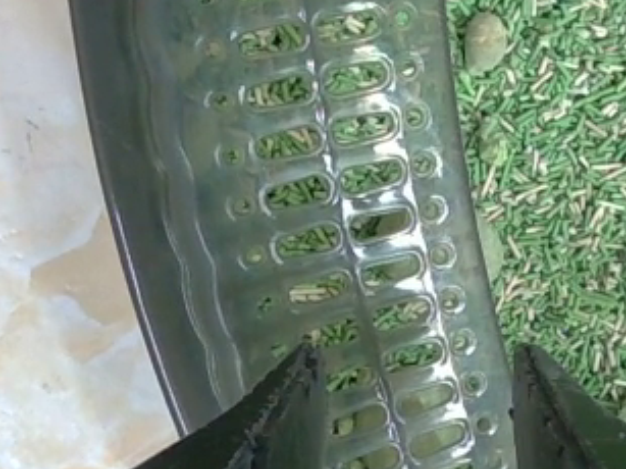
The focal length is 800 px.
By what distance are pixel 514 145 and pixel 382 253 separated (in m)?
0.08

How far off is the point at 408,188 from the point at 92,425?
126mm

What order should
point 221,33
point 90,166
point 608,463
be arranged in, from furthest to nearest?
point 90,166 → point 221,33 → point 608,463

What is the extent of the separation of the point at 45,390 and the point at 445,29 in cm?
15.0

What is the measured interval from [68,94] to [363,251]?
0.10 meters

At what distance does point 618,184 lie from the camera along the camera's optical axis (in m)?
0.22

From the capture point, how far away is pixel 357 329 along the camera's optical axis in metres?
0.16

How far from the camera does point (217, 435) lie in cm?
10.2

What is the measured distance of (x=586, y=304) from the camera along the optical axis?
0.23 metres

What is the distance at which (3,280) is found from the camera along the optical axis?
22.6 cm

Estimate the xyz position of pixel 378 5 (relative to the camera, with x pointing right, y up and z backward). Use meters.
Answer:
(0.013, 0.045, -0.159)

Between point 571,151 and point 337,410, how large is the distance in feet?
0.36

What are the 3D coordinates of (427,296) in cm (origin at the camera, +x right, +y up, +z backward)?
(2.4, -1.3, -16.7)

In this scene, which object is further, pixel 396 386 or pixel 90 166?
pixel 90 166

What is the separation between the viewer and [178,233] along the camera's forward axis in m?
0.16

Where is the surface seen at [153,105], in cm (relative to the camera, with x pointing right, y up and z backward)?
(-2.9, 2.4, -15.4)

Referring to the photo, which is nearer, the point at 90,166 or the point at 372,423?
the point at 372,423

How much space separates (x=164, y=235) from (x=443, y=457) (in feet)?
0.25

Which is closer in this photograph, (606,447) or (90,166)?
(606,447)

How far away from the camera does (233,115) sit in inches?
6.11

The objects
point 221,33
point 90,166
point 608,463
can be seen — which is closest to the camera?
point 608,463

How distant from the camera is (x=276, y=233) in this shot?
15.9 cm

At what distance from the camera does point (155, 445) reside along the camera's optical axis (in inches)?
9.35
